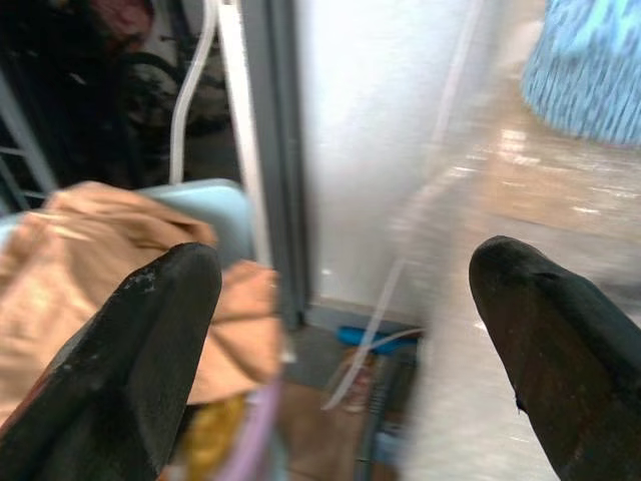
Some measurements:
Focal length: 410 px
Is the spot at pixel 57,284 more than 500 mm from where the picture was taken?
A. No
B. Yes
A.

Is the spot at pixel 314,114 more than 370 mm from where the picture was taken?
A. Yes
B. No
A.

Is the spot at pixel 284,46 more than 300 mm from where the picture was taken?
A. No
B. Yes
B.

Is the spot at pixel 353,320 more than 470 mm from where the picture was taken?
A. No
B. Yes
B.

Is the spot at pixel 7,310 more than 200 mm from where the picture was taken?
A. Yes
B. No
A.

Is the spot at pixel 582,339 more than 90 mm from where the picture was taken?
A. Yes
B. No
B.

